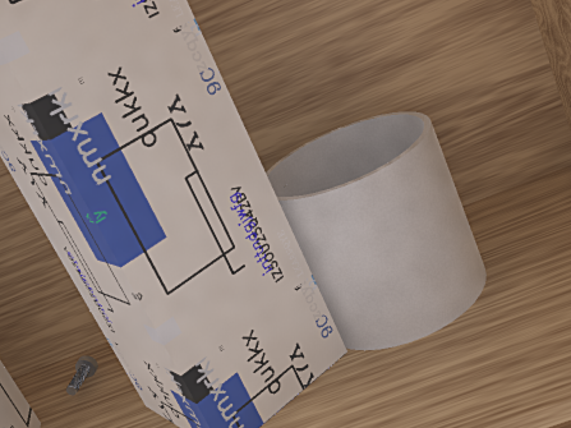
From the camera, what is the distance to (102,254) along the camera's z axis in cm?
29.9

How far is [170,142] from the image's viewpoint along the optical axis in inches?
11.72

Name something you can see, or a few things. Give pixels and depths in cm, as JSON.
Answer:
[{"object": "bolt", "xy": [83, 372], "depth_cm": 43.0}, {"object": "box", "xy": [144, 182], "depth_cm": 29.3}, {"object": "mug", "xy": [381, 229], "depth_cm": 32.2}]

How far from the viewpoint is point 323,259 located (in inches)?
13.14

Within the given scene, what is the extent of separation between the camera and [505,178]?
433 mm

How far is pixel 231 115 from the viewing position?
12.28 inches
